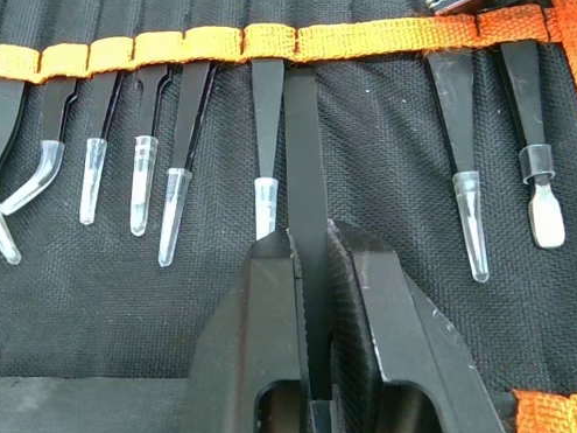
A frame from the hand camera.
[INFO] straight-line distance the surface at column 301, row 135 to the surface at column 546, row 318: 7 cm
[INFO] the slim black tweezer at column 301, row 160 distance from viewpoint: 12 cm
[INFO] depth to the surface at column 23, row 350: 11 cm
